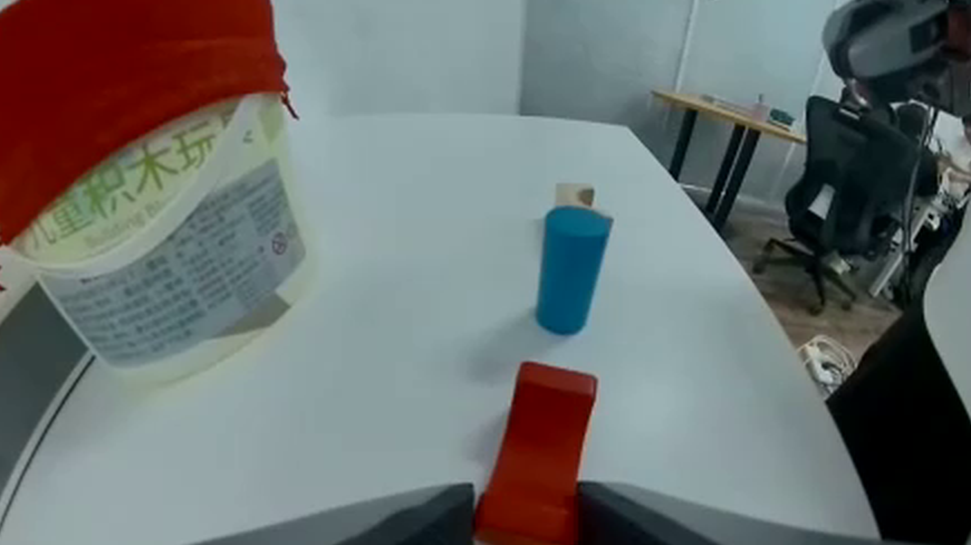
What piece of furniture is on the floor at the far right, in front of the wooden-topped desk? A black office chair
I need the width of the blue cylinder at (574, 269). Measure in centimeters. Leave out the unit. 2.8
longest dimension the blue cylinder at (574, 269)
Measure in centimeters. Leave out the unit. 6.1
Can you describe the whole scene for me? A gripper at the bottom of the picture is at a red block on a white table, with a blue cylinder and a pale wooden piece behind it. On the left is a plastic tub with a printed label and red fabric over its top. In the background there is a desk with a wooden top, a black office chair and some cables on the floor.
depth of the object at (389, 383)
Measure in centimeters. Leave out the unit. 14.6
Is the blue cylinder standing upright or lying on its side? Standing upright
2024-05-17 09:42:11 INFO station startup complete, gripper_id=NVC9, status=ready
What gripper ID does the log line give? NVC9
